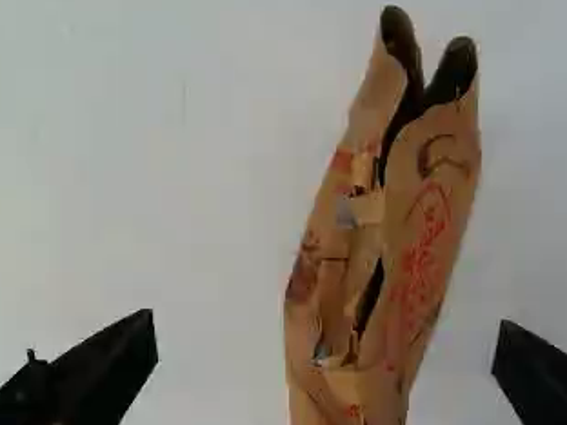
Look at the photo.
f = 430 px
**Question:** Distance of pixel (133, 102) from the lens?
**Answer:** Roughly 66.1 centimeters.

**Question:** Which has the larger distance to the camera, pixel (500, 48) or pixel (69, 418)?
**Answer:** Pixel (500, 48).

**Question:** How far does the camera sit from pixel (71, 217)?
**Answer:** Roughly 68.4 centimeters.

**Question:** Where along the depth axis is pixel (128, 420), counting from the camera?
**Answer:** Roughly 66.9 centimeters.

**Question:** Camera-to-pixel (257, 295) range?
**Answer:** Roughly 63.7 centimeters.

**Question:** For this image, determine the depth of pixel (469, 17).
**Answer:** Roughly 57.2 centimeters.

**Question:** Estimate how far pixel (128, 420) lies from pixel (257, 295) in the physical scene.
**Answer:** Roughly 28.1 centimeters.

